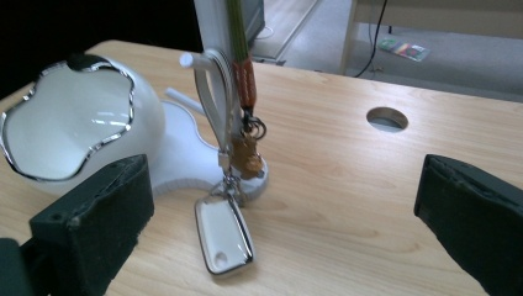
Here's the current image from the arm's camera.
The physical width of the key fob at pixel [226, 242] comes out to 4 cm.
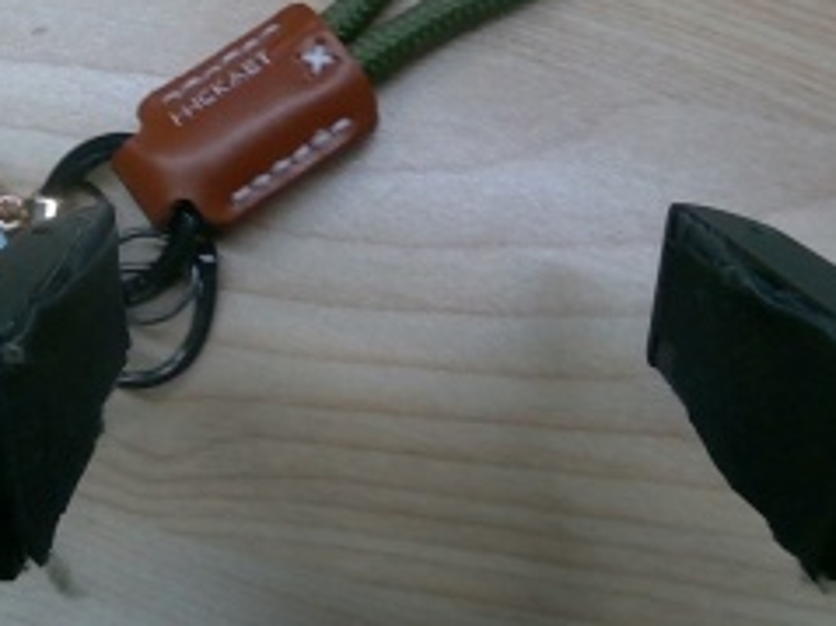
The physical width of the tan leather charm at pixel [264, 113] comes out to 2 cm.
